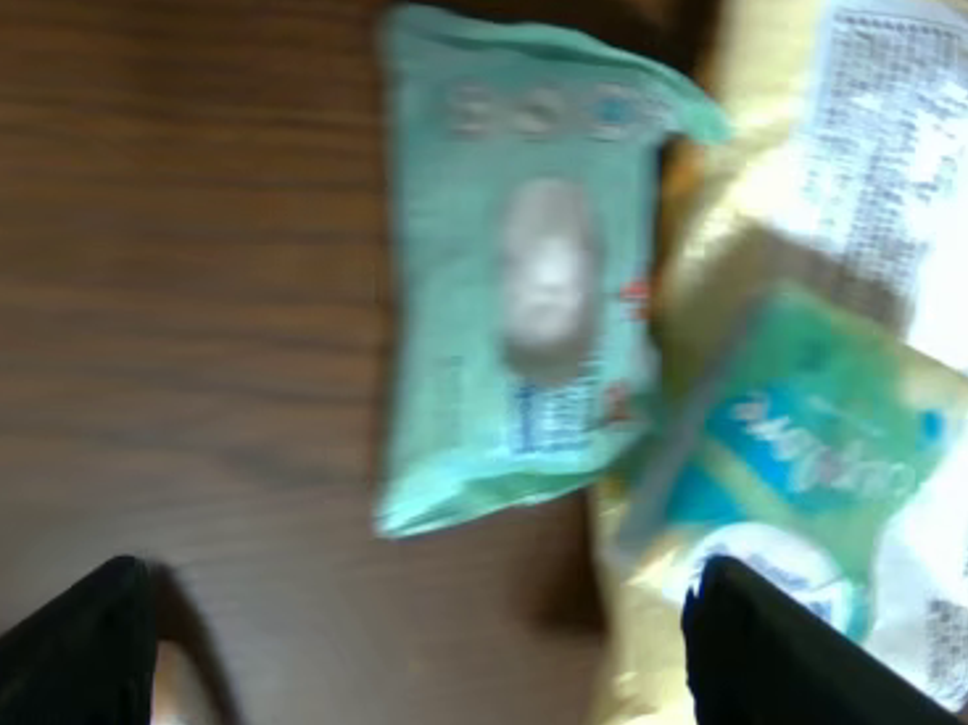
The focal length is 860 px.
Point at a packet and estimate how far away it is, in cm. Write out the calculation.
Position in the image: (534, 114)
Edge pixels: (547, 497), (554, 27)
Size in pixels = sqrt((554 - 547)^2 + (497 - 27)^2) = 470 px
Real size ≈ 10.7 cm
Distance = focal length * real size / size in pixels = 860 * 10.7 / 470 = 19.6 cm
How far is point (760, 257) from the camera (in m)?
0.199
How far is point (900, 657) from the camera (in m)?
0.213
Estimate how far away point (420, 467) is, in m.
0.198
